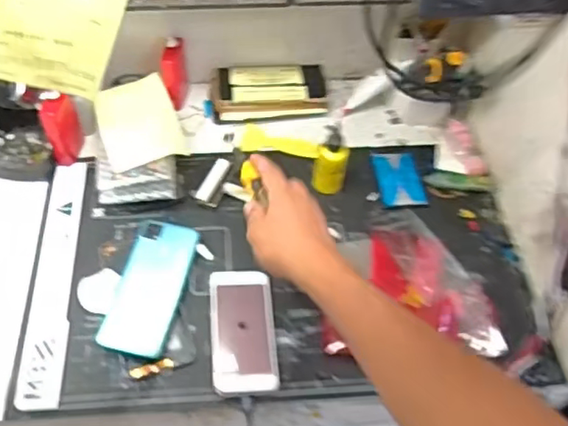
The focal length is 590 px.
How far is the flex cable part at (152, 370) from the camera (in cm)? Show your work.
Edges: (129, 376), (173, 361)
Physical span parallel to the image plane: about 5.0 cm
Span in the image = sqrt((173 - 129)^2 + (376 - 361)^2) = 46 px
Distance from the camera = focal length * physical span / span in the image = 590 * 5.0 / 46 = 64.1 cm
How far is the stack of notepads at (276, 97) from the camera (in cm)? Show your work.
Edges: (210, 97), (328, 91)
Physical span parallel to the image plane: about 17.3 cm
Span in the image = sqrt((328 - 210)^2 + (97 - 91)^2) = 118 px
Distance from the camera = focal length * physical span / span in the image = 590 * 17.3 / 118 = 86.5 cm
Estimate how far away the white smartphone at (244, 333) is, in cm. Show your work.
Edges: (237, 271), (246, 394)
Physical span parallel to the image plane: about 13.9 cm
Span in the image = sqrt((246 - 237)^2 + (394 - 271)^2) = 123 px
Distance from the camera = focal length * physical span / span in the image = 590 * 13.9 / 123 = 66.7 cm
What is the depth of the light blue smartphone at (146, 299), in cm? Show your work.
Edges: (170, 223), (127, 355)
Physical span parallel to the image plane: about 16.4 cm
Span in the image = sqrt((170 - 127)^2 + (355 - 223)^2) = 139 px
Distance from the camera = focal length * physical span / span in the image = 590 * 16.4 / 139 = 69.6 cm
